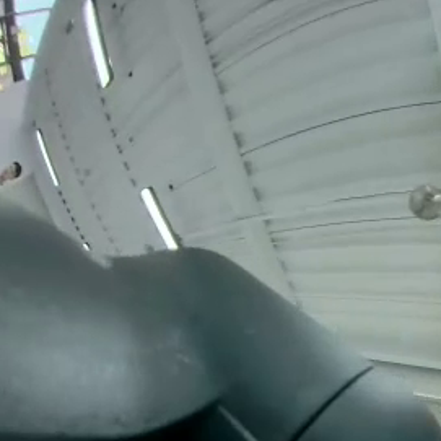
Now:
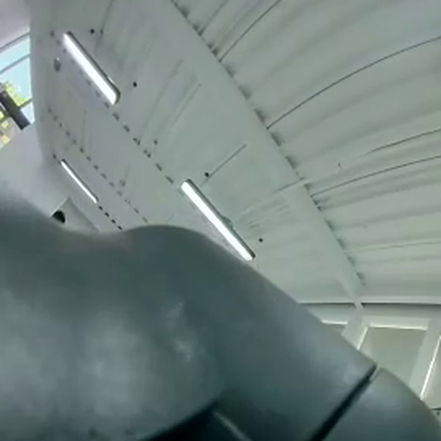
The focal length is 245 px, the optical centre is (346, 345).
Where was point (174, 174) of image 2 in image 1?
[139, 178]
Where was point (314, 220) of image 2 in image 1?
[268, 257]
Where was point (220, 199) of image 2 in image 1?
[177, 215]
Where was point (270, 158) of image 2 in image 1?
[237, 186]
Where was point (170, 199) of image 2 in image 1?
[128, 202]
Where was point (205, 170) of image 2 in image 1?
[170, 181]
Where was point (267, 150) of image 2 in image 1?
[236, 177]
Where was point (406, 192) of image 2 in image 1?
[362, 247]
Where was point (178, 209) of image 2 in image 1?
[133, 215]
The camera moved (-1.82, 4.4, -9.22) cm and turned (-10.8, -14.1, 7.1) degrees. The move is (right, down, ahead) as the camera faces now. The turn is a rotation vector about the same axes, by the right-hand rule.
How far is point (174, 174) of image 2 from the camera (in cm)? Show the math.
In image 1: (139, 178)
Lens distortion: too large to triangulate
Depth by eye ≈ 240.9 cm
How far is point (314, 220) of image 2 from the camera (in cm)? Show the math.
In image 1: (268, 257)
Lens distortion: too large to triangulate
Depth by eye ≈ 224.1 cm
